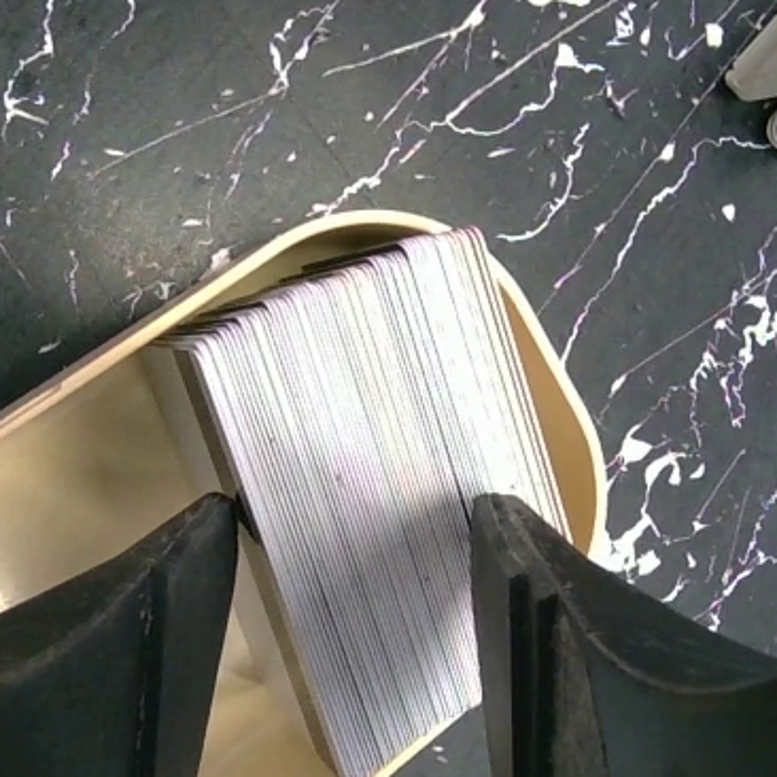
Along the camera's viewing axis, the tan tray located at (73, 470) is 17.7 centimetres out.
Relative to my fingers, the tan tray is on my left.
